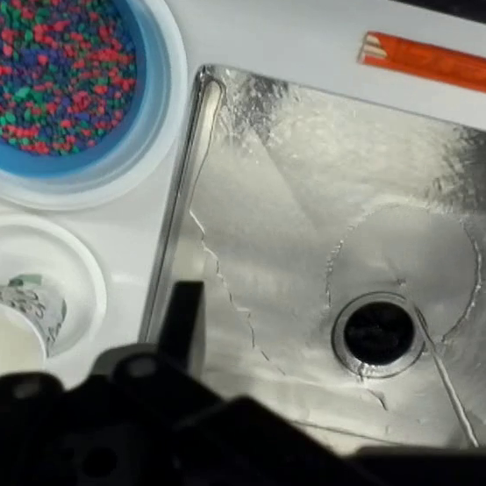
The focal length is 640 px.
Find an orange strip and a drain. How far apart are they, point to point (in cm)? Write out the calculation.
Orange strip: pixel (477, 73), depth ≈ 55.7 cm
Drain: pixel (375, 336), depth ≈ 80.3 cm
Offset in the image plane ≈ 26.8 cm
Depth offset = 80.3 - 55.7 = 24.6 cm
Total distance = sqrt(offset in the image plane^2 + depth offset^2) = sqrt(26.8^2 + 24.6^2) = 36.4 cm
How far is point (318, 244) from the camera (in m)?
0.77
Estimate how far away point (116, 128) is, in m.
0.54
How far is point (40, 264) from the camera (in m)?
0.59
